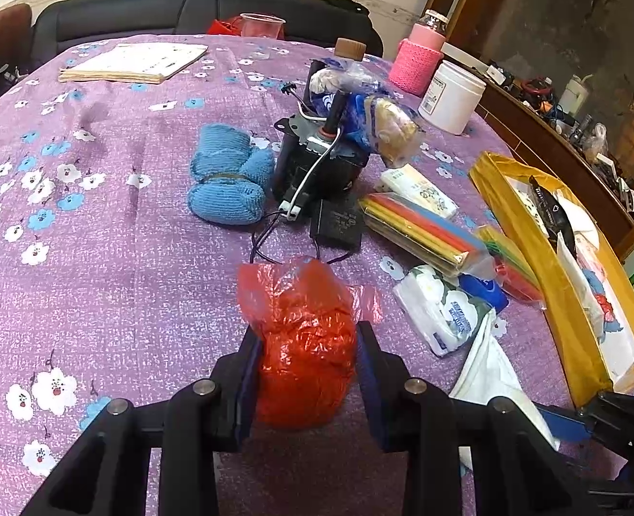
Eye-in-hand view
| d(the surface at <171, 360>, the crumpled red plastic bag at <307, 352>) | 6.6cm |
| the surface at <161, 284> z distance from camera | 13.7cm |
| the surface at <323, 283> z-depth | 11.0cm |
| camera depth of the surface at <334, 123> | 16.1cm |
